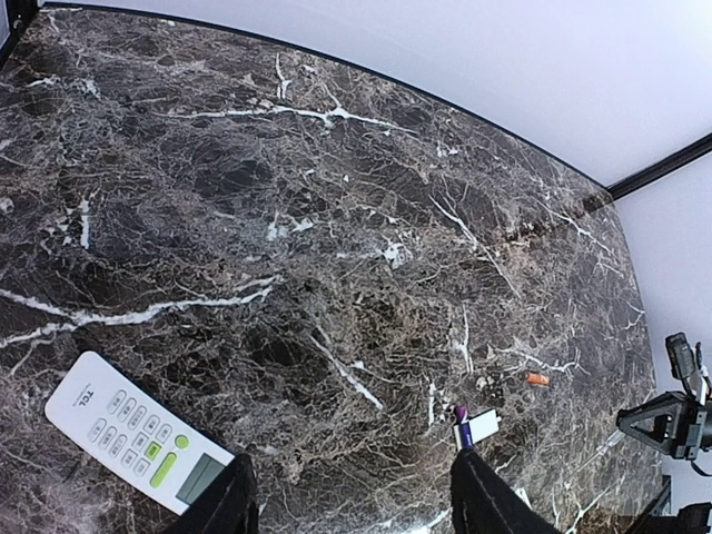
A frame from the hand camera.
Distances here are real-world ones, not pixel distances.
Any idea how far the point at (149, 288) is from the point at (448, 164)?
14.2in
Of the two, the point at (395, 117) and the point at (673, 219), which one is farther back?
The point at (673, 219)
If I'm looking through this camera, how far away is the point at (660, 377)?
24.5in
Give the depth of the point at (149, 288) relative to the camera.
9.5in
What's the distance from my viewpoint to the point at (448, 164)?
17.6in
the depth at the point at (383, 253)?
13.8in
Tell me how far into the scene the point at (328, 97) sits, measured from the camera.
15.1in
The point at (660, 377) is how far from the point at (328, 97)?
34.0in
